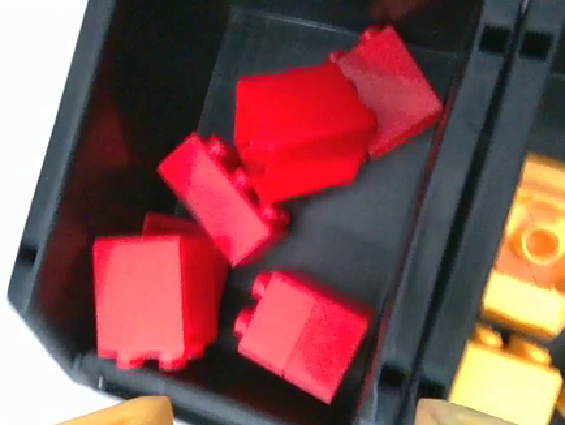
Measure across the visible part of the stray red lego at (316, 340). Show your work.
Physical size ≈ 3.9 cm
Edge pixels: (252, 309), (351, 357)
Size in pixels = √((351 - 252)² + (357 - 309)²) = 110 px
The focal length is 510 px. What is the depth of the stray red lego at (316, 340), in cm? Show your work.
Distance from the camera = focal length × physical size / size in pixels = 510 × 3.9 / 110 = 18.1 cm
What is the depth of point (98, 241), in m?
0.171
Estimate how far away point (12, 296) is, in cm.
15.5
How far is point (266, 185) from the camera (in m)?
0.180
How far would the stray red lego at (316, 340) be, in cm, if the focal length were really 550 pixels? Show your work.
Distance from the camera = focal length × physical size / size in pixels = 550 × 3.9 / 110 = 19.5 cm
